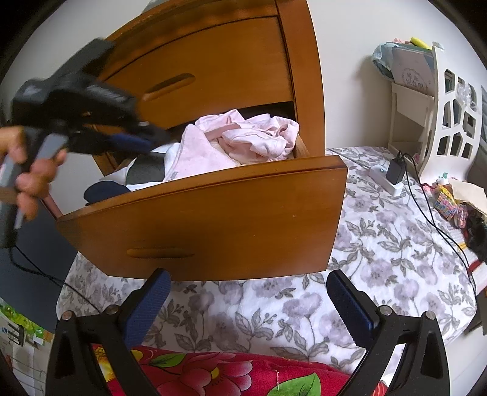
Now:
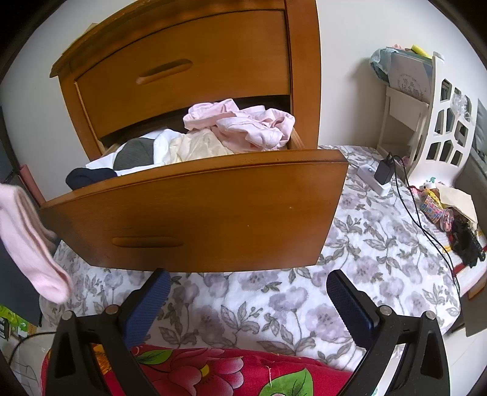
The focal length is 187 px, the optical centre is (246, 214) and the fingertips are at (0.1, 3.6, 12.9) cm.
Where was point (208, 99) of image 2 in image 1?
[213, 111]
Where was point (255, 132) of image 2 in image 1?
[259, 142]
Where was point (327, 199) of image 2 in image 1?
[329, 206]
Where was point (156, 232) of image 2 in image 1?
[168, 244]
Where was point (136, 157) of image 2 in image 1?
[147, 172]
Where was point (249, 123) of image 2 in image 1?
[252, 134]
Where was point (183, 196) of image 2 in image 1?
[191, 210]
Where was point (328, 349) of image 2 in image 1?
[342, 354]
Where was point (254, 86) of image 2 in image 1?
[257, 95]
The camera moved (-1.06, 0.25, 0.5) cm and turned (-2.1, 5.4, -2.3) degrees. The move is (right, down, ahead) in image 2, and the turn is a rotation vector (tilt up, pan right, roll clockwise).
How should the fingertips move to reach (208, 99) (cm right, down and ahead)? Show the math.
In image 1: (213, 111)
Lens distortion: too large to triangulate
Depth by eye ~ 25.0 cm
Right of the camera ~ -6.1 cm
Down from the camera ~ -18.0 cm
From the fingertips = (right, down, depth) - fingertips = (-6.1, -18.0, 25.0) - (0.1, 3.6, 12.9) = (-6.2, -21.6, 12.1) cm
Between the fingers? no
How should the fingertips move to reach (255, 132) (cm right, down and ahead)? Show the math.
In image 1: (259, 142)
Lens distortion: small
Corrected for the turn = (259, 142) rotated by (2.1, -5.4, 2.3) degrees = (244, 134)
Shift in x = 244 - 255 = -11 px
Pixels from centre = 244 - 246 = -2 px
Depth = (focal length * move right - pixels from centre * move ahead) / shift = (187 * (-1.06) - (-2) * 0.5) / (-11) = (-198.22 - (-1)) / (-11) = -197.22 / (-11) = 17.9 cm
Right of the camera ~ 0.9 cm
Down from the camera ~ -8.4 cm
From the fingertips = (right, down, depth) - fingertips = (0.9, -8.4, 17.9) - (0.1, 3.6, 12.9) = (0.8, -12.0, 5.0) cm
Between the fingers? no
